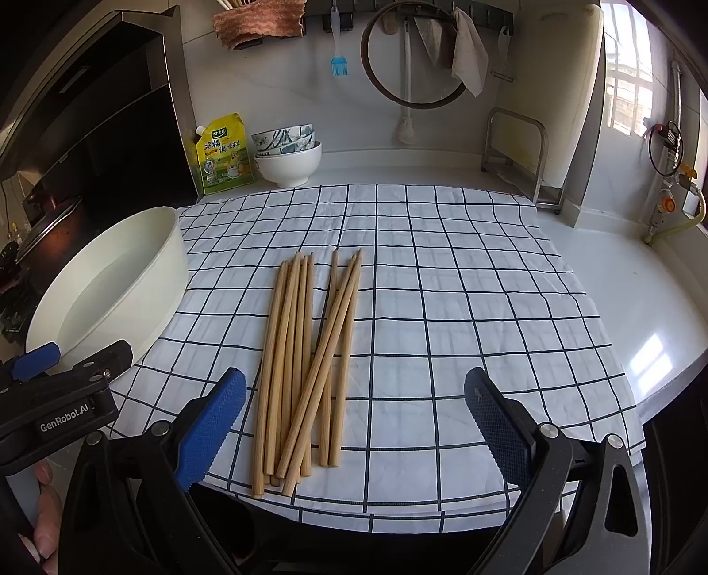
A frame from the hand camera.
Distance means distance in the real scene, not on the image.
* **measured distance the point at (368,534) to the point at (212,263):** 0.350 m
* **camera range to the point at (425,166):** 0.555 m
* **the point at (263,488) → the point at (425,166) length:** 0.641 m
* **the point at (353,516) distance from viewpoint:** 0.134 m
* **farther from lens, the point at (212,263) or the point at (263,488):** The point at (212,263)
